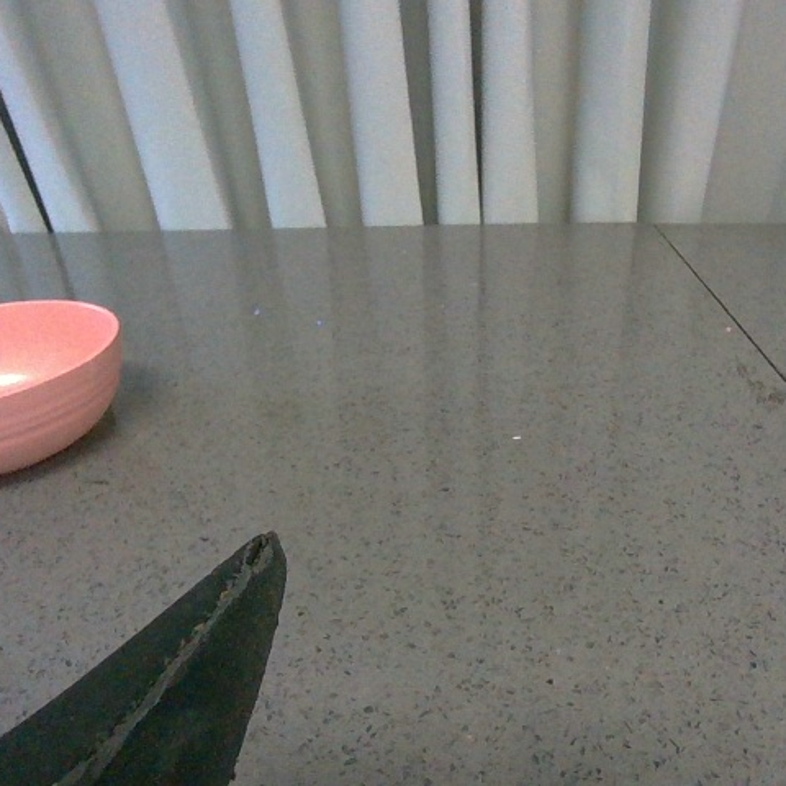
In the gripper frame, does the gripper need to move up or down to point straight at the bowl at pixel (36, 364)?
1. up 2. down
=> 2
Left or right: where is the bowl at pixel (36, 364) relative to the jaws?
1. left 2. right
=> 1
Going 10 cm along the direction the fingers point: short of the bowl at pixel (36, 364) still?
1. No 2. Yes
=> 2
